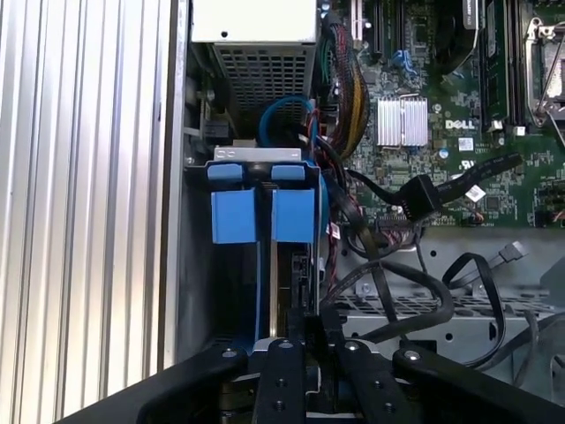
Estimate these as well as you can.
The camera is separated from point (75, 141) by 337 mm.
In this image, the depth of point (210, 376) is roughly 96 mm.
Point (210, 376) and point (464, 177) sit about 287 mm from each other.
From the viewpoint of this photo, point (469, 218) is 297 mm away.
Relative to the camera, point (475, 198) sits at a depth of 306 mm.
